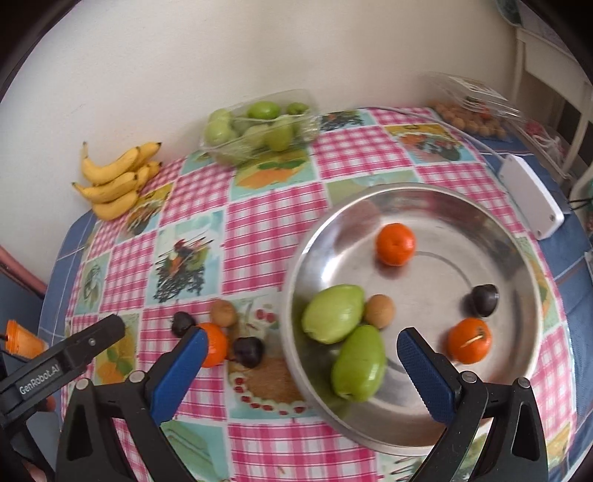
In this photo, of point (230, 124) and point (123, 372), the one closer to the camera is point (123, 372).
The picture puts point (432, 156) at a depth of 25.4 cm.
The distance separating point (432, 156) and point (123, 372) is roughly 50.2 cm.
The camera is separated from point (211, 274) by 23.7 cm.
